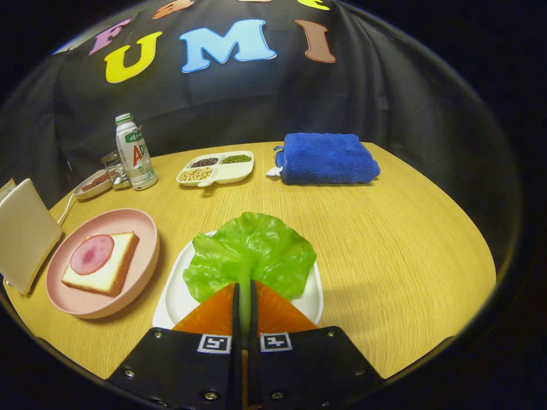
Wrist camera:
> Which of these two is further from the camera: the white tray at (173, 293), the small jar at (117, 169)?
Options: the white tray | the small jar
the small jar
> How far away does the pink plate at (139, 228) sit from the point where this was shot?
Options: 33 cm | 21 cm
21 cm
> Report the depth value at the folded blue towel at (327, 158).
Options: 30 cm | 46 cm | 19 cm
30 cm
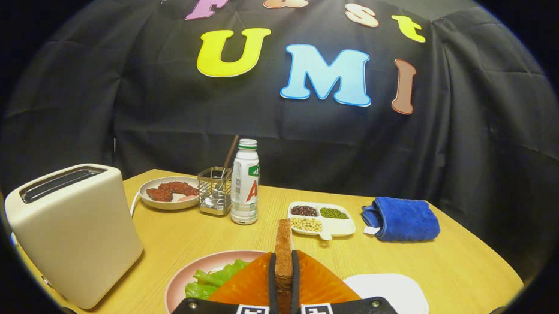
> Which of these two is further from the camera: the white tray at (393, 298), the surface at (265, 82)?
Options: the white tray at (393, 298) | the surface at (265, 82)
the surface at (265, 82)
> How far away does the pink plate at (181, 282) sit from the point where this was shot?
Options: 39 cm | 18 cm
18 cm
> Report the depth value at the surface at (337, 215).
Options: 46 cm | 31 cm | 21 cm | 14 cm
46 cm
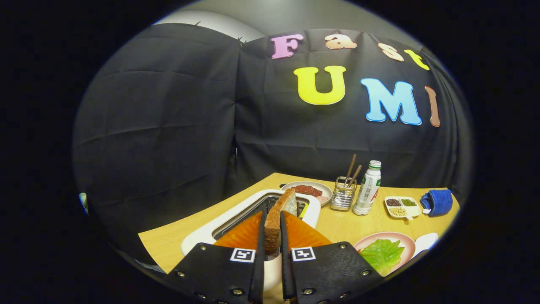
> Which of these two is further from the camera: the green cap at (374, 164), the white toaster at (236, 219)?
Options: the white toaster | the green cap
the green cap
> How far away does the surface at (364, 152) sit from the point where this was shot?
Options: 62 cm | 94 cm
62 cm
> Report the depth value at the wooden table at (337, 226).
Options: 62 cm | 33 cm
33 cm
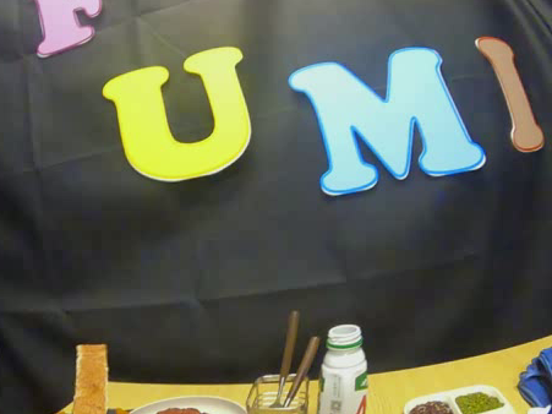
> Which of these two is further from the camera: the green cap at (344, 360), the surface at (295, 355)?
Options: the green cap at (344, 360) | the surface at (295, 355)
the surface at (295, 355)
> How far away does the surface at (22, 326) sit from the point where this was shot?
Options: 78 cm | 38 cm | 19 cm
78 cm
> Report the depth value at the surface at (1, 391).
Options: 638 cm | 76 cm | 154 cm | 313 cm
76 cm
